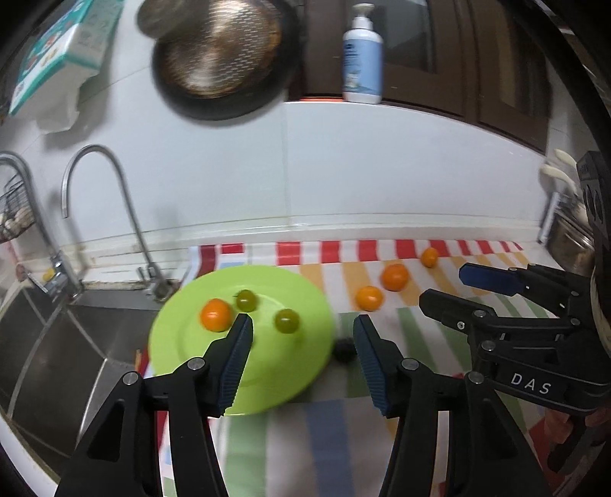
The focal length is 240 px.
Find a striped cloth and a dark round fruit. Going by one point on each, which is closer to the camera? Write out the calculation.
Striped cloth: at (327, 442), depth ≈ 15.8 cm
Dark round fruit: at (287, 320), depth ≈ 25.2 cm
Depths: 15.8 < 25.2
Closer to the camera: striped cloth
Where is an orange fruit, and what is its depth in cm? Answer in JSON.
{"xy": [395, 275], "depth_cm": 30.5}
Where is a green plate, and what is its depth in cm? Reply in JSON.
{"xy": [283, 363], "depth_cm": 22.4}
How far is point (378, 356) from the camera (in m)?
0.08
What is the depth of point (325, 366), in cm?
22.7
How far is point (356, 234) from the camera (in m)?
0.39
